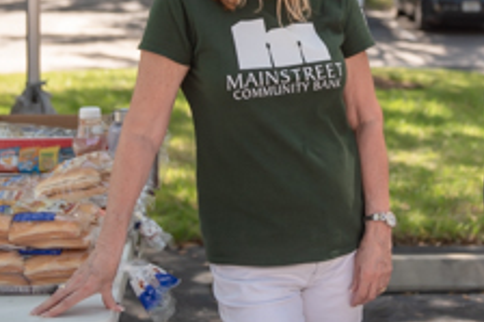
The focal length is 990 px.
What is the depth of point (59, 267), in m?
2.666
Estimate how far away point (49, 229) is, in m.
2.668
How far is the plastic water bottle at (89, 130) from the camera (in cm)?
360.7
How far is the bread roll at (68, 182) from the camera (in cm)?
306.2
